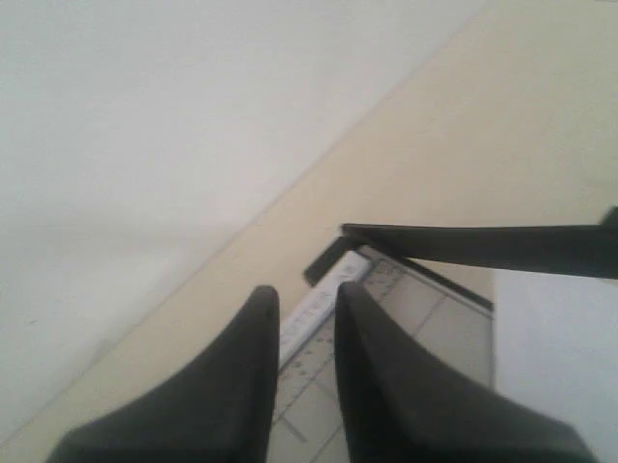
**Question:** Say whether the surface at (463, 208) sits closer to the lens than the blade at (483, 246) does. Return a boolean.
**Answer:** false

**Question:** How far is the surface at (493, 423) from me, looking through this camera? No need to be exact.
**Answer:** That's 2 inches.

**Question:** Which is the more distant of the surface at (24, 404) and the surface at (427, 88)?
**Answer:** the surface at (427, 88)

